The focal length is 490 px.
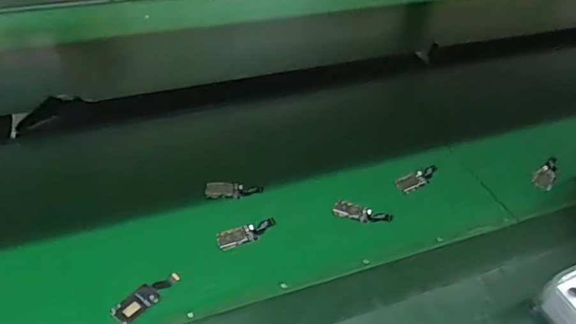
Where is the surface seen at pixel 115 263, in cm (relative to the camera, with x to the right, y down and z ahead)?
(-15.7, 9.2, 44.9)

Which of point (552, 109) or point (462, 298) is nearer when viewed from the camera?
point (462, 298)

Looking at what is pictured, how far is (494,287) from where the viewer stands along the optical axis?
17.57 inches

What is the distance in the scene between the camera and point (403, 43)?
1.17 meters

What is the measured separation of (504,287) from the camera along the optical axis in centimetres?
44.9

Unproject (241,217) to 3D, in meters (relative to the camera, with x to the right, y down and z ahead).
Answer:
(-0.047, 0.056, 0.492)

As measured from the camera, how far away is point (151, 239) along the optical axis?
473mm

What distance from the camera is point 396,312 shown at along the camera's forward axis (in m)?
0.42

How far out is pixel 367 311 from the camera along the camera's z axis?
414 millimetres

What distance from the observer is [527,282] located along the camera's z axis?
0.46 metres

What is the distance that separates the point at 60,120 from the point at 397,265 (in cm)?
43.1

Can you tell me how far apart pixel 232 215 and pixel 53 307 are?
6.94 inches

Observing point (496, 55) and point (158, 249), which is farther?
point (496, 55)

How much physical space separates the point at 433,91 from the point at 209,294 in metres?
0.66

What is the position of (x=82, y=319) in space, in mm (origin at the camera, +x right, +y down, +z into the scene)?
(-168, 130, 404)

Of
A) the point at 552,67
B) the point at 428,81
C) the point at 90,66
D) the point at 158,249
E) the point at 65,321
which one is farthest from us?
the point at 90,66

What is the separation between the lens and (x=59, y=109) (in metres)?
0.60

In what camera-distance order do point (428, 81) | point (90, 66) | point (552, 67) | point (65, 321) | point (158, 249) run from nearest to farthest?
point (65, 321), point (158, 249), point (552, 67), point (428, 81), point (90, 66)

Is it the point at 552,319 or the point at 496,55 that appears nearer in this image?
the point at 552,319

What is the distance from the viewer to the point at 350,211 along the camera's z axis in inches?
20.21

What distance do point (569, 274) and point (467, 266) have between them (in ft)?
0.28

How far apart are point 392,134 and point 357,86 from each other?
0.13 m

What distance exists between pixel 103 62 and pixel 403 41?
72.1 centimetres
